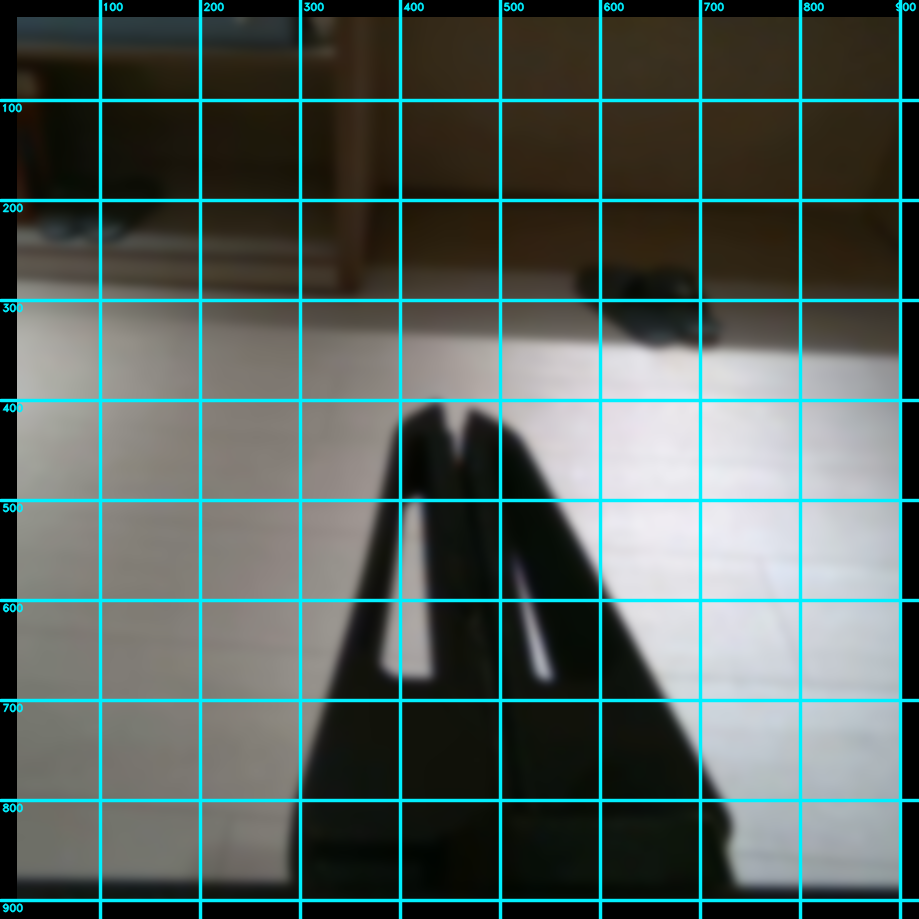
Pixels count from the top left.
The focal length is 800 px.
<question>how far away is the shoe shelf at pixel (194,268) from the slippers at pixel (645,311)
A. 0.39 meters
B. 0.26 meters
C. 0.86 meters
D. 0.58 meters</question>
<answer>C. 0.86 meters</answer>
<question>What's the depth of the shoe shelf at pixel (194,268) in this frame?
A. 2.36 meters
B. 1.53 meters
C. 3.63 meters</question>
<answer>B. 1.53 meters</answer>
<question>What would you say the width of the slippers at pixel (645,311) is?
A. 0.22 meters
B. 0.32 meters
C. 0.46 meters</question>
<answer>A. 0.22 meters</answer>
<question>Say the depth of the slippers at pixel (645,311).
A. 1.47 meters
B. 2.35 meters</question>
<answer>A. 1.47 meters</answer>
